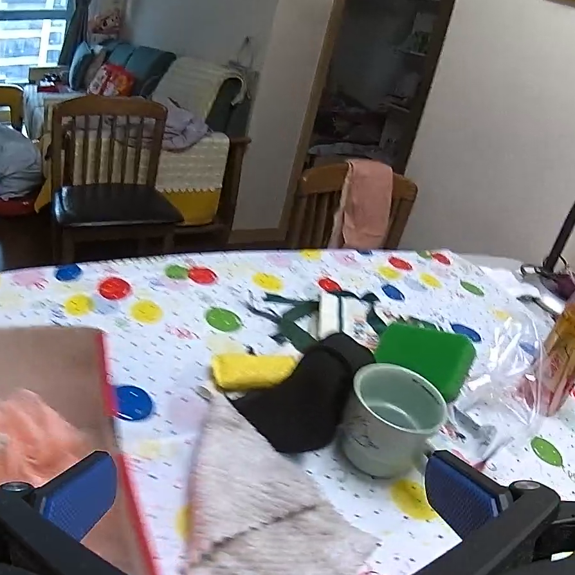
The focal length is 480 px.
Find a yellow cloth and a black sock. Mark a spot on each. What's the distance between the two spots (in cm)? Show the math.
Yellow cloth: pixel (251, 370), depth ≈ 47.0 cm
Black sock: pixel (303, 395), depth ≈ 40.1 cm
Gap in the image plane ≈ 4.8 cm
Depth gap = 47.0 - 40.1 = 6.9 cm
Total distance = sqrt(gap in the image plane^2 + depth gap^2) = sqrt(4.8^2 + 6.9^2) = 8.4 cm
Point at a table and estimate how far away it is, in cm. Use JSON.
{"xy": [161, 330], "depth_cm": 52.6}
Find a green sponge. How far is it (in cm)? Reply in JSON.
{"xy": [428, 356], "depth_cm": 47.0}
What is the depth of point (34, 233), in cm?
209.8
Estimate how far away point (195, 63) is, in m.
2.102
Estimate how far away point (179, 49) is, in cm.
260.4
